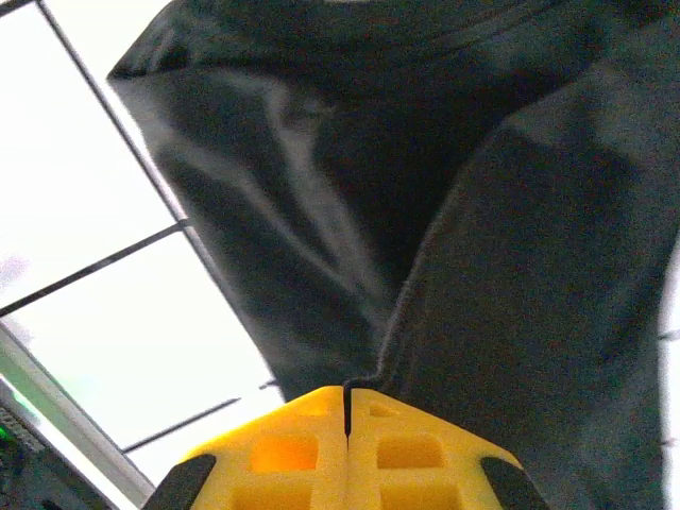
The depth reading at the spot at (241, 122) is 17 cm.
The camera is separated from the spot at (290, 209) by 18 cm.
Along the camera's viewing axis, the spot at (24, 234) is 18 cm out.
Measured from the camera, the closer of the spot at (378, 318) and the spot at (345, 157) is the spot at (345, 157).
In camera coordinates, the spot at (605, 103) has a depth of 20 cm.
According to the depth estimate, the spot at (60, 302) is 20 cm from the camera.
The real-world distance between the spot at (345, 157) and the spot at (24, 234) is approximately 15 cm.
